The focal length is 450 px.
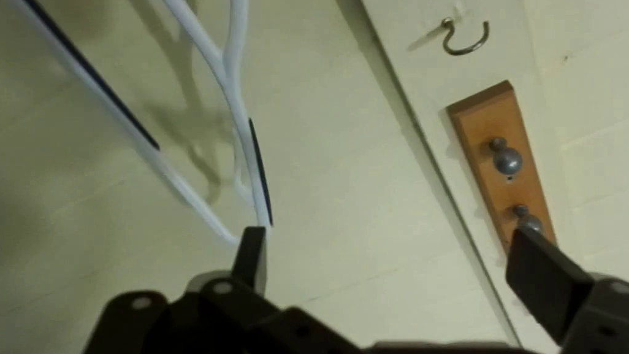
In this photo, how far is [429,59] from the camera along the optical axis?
0.306 meters

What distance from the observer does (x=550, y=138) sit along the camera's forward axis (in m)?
0.348

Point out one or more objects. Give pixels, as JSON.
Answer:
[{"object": "white clothes hanger", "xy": [230, 83]}]

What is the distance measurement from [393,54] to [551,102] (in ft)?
0.476

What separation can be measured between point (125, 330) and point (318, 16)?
0.259 meters

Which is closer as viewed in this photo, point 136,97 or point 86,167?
point 136,97

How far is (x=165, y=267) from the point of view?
47.6 centimetres

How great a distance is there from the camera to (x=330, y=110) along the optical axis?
0.355 meters

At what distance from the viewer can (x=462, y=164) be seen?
366mm

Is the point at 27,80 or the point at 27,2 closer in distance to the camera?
the point at 27,2

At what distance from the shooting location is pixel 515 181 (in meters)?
0.359

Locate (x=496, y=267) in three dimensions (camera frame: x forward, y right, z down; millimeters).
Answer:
(455, 183, 92)

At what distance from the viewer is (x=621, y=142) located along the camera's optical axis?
0.385 meters

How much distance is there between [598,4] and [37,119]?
41.8 cm

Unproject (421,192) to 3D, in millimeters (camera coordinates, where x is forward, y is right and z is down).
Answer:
(416, 98, 15)

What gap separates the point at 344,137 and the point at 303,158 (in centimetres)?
4.0

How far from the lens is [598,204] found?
430 millimetres

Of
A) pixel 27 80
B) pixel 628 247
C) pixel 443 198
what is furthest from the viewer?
pixel 628 247
